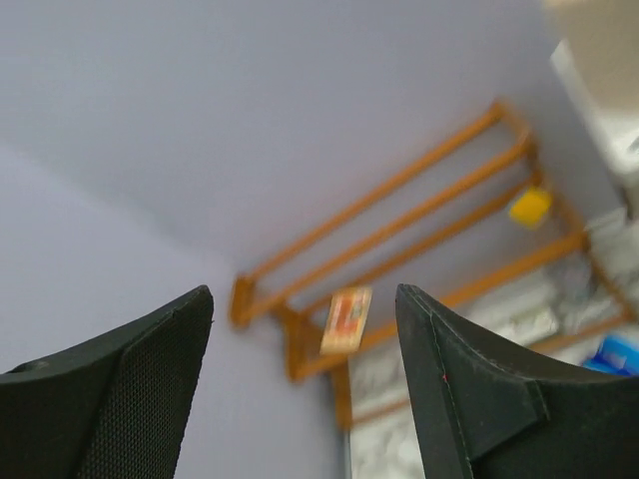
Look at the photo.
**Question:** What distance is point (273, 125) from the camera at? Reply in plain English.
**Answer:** The distance from the camera to point (273, 125) is 51.2 centimeters.

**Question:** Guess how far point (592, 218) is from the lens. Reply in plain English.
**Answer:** The scene depth at point (592, 218) is 60.6 centimeters.

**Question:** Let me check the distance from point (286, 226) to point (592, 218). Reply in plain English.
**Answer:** The estimated distance from point (592, 218) to point (286, 226) is 48.2 centimeters.

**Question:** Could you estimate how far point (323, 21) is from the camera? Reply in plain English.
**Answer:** Along the camera's viewing axis, point (323, 21) is 42.8 centimeters out.

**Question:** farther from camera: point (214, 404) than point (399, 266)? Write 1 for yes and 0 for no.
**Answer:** 0

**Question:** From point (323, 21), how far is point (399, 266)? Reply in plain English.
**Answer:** As the crow flies, point (323, 21) to point (399, 266) is 39.9 centimeters.

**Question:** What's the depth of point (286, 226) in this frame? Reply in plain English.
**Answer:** The distance from the camera to point (286, 226) comes out to 63.0 centimeters.

